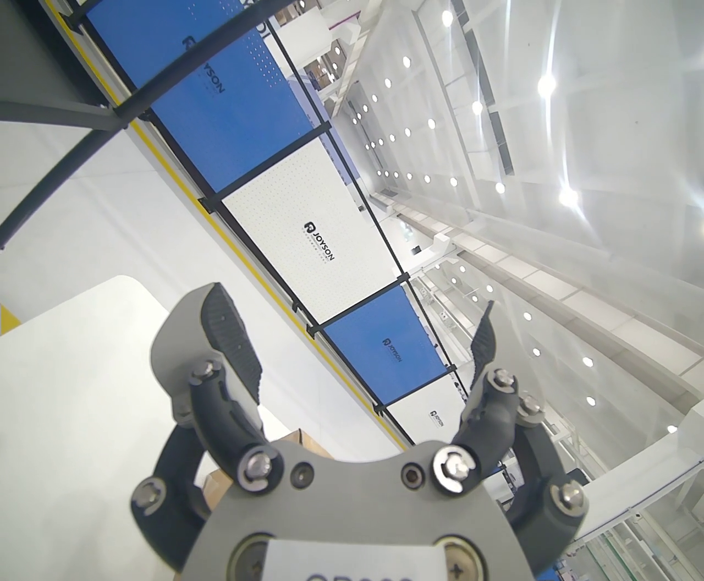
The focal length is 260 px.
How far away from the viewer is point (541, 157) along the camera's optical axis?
7.452 metres

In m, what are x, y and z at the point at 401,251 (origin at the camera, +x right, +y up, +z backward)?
(1.858, 1.678, -11.339)

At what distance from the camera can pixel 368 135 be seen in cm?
1188.4

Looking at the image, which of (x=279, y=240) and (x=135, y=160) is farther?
(x=279, y=240)

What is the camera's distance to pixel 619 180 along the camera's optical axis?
5.959 meters

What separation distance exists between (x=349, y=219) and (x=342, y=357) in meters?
1.520

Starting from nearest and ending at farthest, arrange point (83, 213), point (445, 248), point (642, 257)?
point (83, 213) < point (642, 257) < point (445, 248)

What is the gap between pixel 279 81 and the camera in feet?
6.015

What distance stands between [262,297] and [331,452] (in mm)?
1341

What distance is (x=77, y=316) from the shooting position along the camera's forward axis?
0.313 meters

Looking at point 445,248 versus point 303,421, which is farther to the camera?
point 445,248

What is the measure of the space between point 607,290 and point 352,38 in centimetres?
1201.3

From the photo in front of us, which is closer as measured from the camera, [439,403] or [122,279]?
[122,279]

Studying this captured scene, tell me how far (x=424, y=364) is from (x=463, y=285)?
8.884 metres

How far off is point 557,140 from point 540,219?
251.2cm

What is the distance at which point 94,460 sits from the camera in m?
0.255

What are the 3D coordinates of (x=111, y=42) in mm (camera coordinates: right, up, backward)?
(-1724, 1730, -1605)

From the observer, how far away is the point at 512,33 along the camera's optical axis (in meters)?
6.178

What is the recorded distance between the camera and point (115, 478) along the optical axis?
265 mm

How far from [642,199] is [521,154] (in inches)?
138.45

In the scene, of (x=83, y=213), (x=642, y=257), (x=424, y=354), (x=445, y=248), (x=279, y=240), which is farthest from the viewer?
(x=445, y=248)

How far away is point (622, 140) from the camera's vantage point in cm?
547.0

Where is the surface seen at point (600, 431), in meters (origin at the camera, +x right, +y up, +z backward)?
(7.841, -4.576, -7.890)
